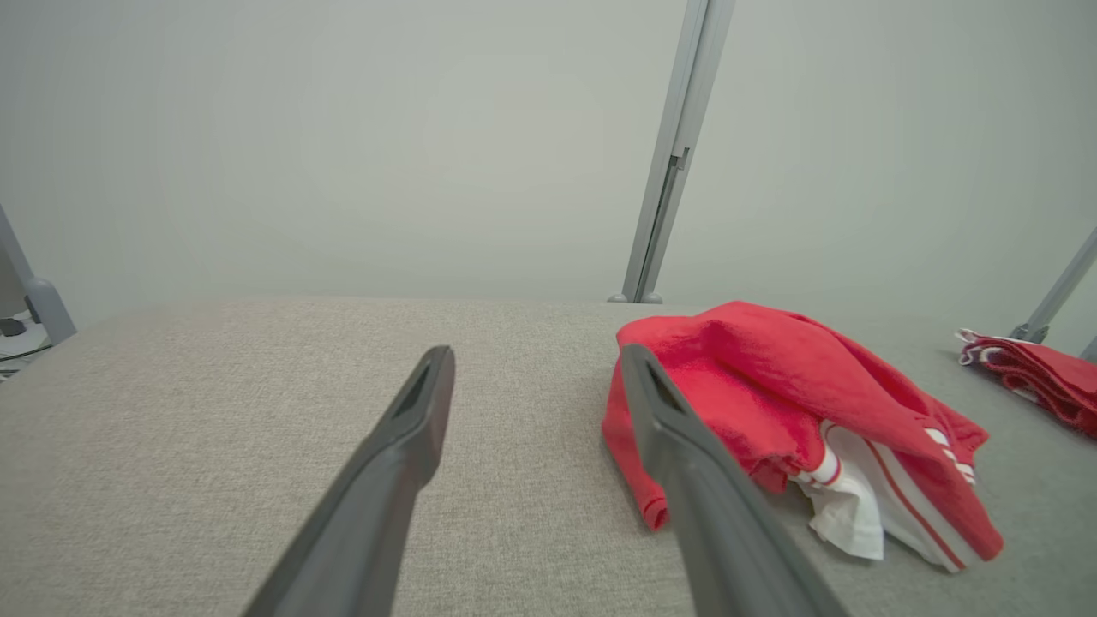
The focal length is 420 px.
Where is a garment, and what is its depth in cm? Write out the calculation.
Location: (771, 375)
Edges: (663, 317), (1002, 543)
Size in the image = √((1002 - 663)² + (543 - 317)²) = 407 px
Real size ≈ 21.0 cm
Distance from the camera = focal length · real size / size in the image = 420 · 21.0 / 407 = 21.7 cm
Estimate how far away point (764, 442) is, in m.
0.192
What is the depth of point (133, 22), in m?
0.481
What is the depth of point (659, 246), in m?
0.759
